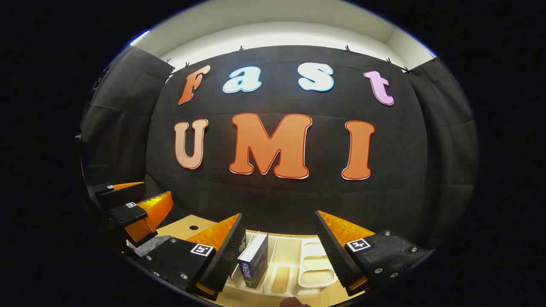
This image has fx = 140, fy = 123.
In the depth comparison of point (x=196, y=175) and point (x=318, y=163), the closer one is point (x=318, y=163).
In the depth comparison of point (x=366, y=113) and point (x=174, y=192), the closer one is point (x=366, y=113).
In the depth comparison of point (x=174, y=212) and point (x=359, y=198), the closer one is point (x=359, y=198).
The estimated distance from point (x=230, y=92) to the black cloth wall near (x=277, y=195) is 61.9 cm.
